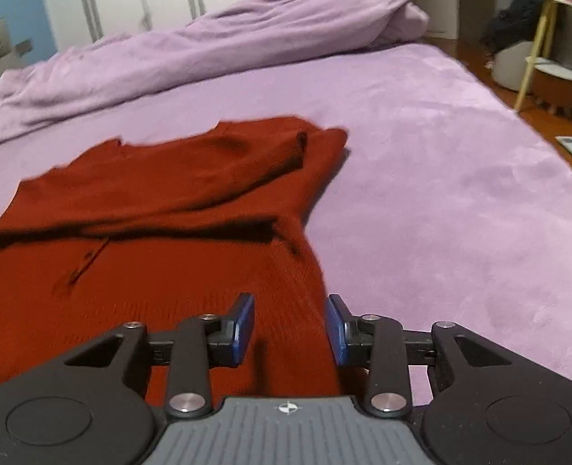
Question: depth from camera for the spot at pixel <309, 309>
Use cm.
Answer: 19.7

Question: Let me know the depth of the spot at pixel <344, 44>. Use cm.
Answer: 70.2

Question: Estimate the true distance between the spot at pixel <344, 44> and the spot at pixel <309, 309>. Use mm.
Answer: 708

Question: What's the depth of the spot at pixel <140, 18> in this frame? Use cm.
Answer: 182.6

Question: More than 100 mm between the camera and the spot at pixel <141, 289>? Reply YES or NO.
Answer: YES.

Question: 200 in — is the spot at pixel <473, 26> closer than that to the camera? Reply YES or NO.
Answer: YES.

